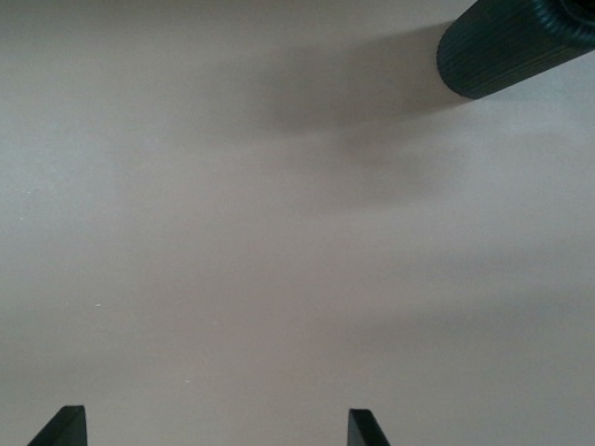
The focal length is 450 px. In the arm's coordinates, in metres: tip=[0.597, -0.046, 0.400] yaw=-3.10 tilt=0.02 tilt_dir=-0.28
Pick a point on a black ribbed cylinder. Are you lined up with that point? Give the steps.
Black ribbed cylinder: pixel (527, 27)
Going straight down, the gripper lands at: (245, 270)
Gap right in the picture ~ 0.242 m
Gap up in the picture ~ 0.226 m
Picture right, in the arm's axes = (cos(yaw), sin(yaw)) = (cos(-3.10), sin(-3.10)) = (-0.999, -0.042)
Picture up, in the arm's axes = (-sin(yaw), cos(yaw)) = (0.042, -0.999)
Move = gap right * picture right + gap up * picture up = 0.242 * (-0.999, -0.042) + 0.226 * (0.042, -0.999) = (-0.232, -0.236) m
New position = tip + move = (0.597, -0.046) + (-0.232, -0.236) = (0.365, -0.282) m
Distance to move = sqrt((-0.232)**2 + (-0.236)**2) = 0.331 m
Lined up (within 0.02 m)? 0.331 >= 0.02, so no
